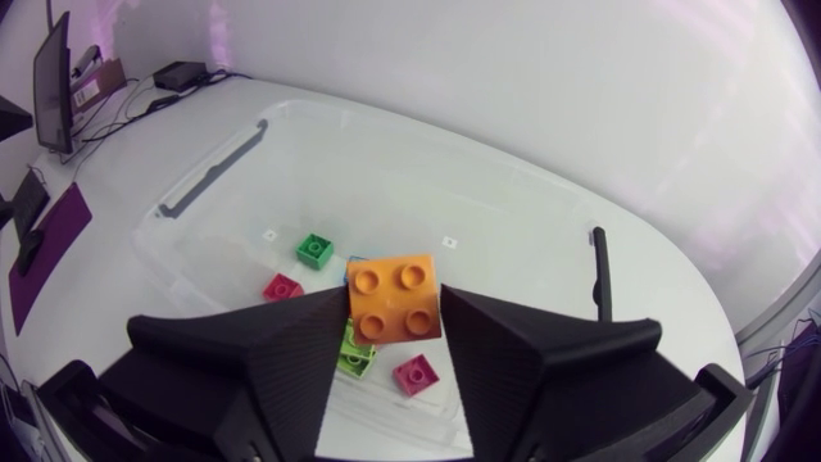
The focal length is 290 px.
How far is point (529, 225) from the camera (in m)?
0.22
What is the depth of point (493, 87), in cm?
47.8
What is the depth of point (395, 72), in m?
0.54
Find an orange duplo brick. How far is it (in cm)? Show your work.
Pixel: (394, 298)
Edge pixels: (390, 256), (398, 342)
Size in pixels = √((398 - 390)² + (342 - 256)²) = 86 px
Physical size ≈ 3.8 cm
Distance from the camera = focal length · physical size / size in pixels = 290 · 3.8 / 86 = 12.8 cm
